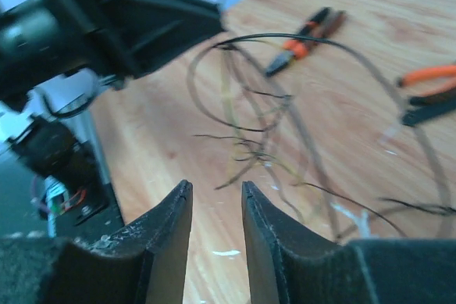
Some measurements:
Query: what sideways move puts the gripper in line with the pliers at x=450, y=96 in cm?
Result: 30.5 right
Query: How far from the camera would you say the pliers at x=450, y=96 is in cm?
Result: 38.6
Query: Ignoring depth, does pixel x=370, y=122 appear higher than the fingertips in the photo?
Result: yes
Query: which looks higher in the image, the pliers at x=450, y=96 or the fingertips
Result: the pliers at x=450, y=96
